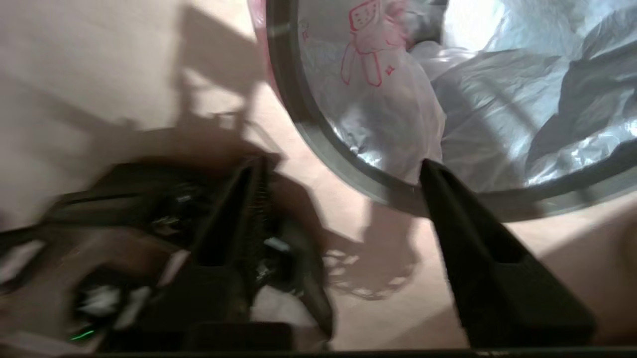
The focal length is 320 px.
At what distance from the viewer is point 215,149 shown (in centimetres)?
59.5

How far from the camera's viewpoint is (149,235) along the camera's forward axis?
0.375 metres

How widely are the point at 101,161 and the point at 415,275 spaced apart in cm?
73.9

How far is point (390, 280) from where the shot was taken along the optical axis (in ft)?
2.559

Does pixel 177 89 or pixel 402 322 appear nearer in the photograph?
pixel 177 89

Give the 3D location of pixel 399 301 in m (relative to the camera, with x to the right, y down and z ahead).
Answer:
(0.208, 0.316, 0.832)

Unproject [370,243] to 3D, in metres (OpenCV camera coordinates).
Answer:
(0.112, 0.139, 0.702)

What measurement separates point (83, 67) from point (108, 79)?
0.041 meters

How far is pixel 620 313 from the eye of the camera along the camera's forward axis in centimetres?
73.7

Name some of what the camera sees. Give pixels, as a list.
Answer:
- printed bag [387,99]
- grey ring [298,114]

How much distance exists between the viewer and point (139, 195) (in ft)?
1.360

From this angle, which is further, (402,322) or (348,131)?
(402,322)

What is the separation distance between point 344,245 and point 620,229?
51.8 cm

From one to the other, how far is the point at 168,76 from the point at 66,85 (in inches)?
8.17

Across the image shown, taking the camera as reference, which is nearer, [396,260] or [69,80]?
[69,80]

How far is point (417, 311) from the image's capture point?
2.775 feet

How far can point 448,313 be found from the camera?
2.737 feet

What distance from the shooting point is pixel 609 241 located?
60.0 centimetres
